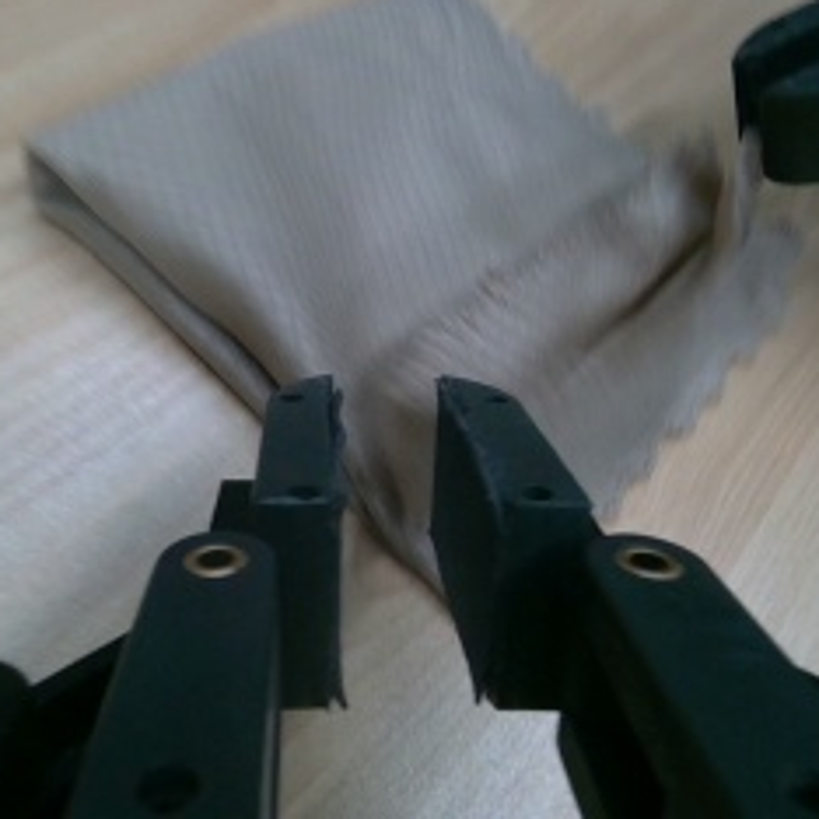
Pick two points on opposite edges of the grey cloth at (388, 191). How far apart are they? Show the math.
Physical size ≈ 12.0 cm
Endpoints: (237, 46), (654, 446)
Apparent size = √((654 - 237)² + (446 - 46)²) = 578 px
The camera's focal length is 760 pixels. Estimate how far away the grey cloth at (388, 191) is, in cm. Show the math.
Depth = focal length · physical size / apparent size = 760 · 12.0 / 578 = 15.8 cm
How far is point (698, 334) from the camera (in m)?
0.16
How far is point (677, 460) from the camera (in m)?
0.15
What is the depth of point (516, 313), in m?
0.14
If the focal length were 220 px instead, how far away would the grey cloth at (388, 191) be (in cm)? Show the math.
Depth = focal length · physical size / apparent size = 220 · 12.0 / 578 = 4.6 cm
